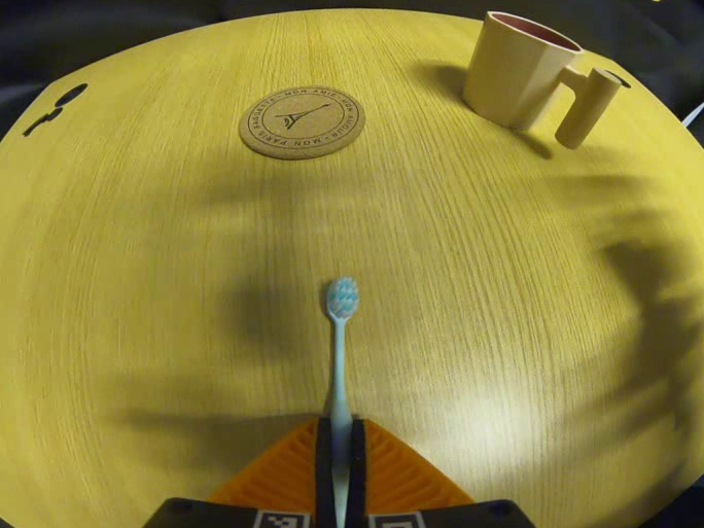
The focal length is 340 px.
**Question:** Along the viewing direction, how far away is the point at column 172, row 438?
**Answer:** Roughly 130mm.

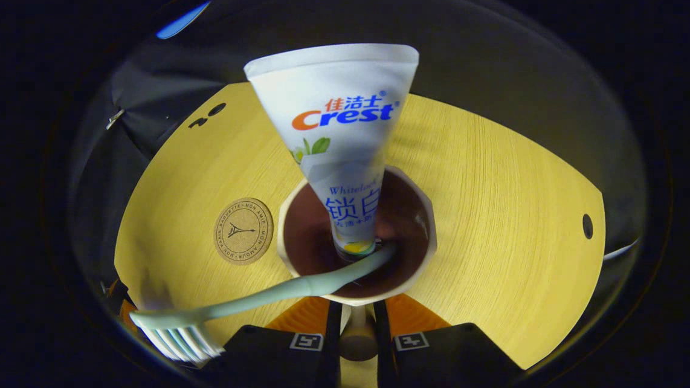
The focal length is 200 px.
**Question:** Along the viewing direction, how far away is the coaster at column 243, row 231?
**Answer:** Roughly 207mm.

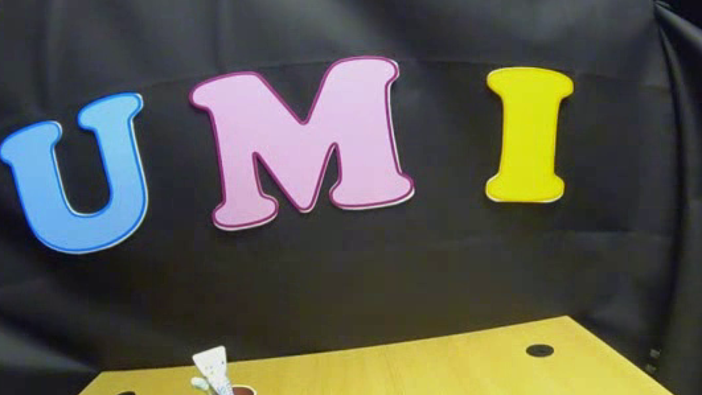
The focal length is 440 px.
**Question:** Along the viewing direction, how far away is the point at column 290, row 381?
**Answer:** Roughly 703mm.

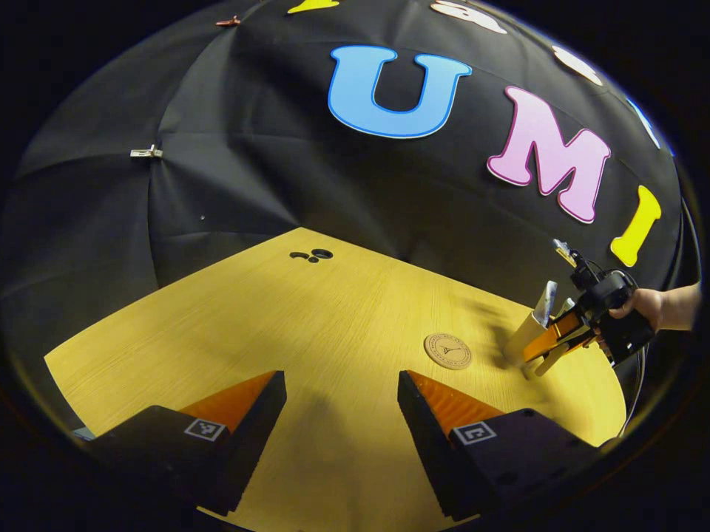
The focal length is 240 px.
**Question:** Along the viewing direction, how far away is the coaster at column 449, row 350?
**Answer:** Roughly 336mm.

